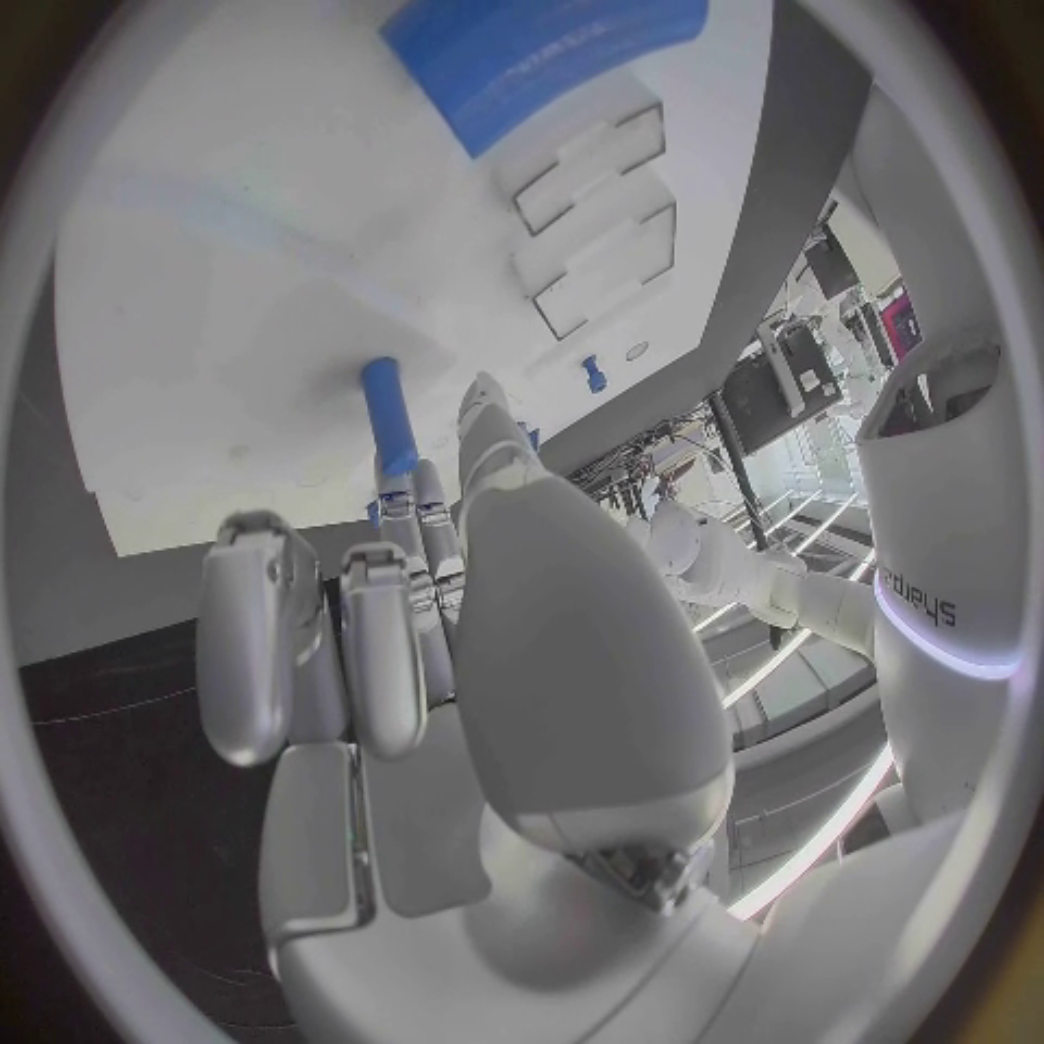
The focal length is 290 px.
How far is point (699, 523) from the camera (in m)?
0.372
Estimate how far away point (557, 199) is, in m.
0.073
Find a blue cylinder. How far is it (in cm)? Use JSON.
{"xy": [392, 436], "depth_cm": 10.6}
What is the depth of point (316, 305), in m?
0.078
